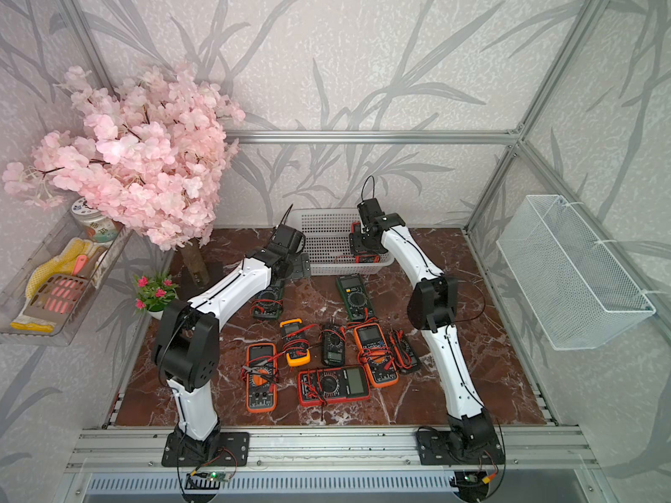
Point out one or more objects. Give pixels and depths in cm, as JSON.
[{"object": "pink cherry blossom tree", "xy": [149, 151], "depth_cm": 53.3}, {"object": "small yellow multimeter", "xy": [299, 354], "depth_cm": 85.7}, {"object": "patterned round tin", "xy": [105, 230], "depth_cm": 73.7}]
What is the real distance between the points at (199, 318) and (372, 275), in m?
0.706
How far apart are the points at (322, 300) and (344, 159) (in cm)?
47.9
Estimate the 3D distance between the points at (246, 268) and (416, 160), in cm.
74.3
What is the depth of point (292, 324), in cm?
94.2
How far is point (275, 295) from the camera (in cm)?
100.1
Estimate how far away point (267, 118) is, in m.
0.940
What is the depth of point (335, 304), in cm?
102.1
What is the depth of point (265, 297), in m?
0.995
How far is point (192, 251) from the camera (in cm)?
92.3
